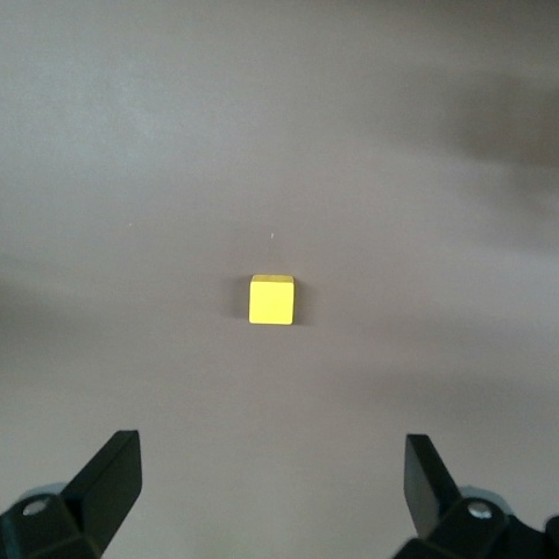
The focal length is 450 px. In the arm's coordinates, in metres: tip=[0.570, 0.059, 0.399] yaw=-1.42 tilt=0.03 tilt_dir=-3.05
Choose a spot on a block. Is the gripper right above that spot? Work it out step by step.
Block: at (271, 301)
Spot straight below the gripper: (295, 281)
Offset right in the image ≈ -0.027 m
Offset up in the image ≈ -0.015 m
Image right, in the arm's axes = (cos(yaw), sin(yaw)) = (cos(-1.42), sin(-1.42)) = (0.150, -0.989)
Image up, in the arm's axes = (-sin(yaw), cos(yaw)) = (0.989, 0.150)
Move = offset right · image right + offset up · image up = -0.027 · (0.150, -0.989) + (-0.015) · (0.989, 0.150) = (-0.019, 0.024) m
New position = tip + move = (0.570, 0.059) + (-0.019, 0.024) = (0.551, 0.083) m
Length of the move = √((-0.019)² + 0.024²) = 0.031 m
Lined up (within 0.02 m)? 0.031 ≥ 0.02, so no
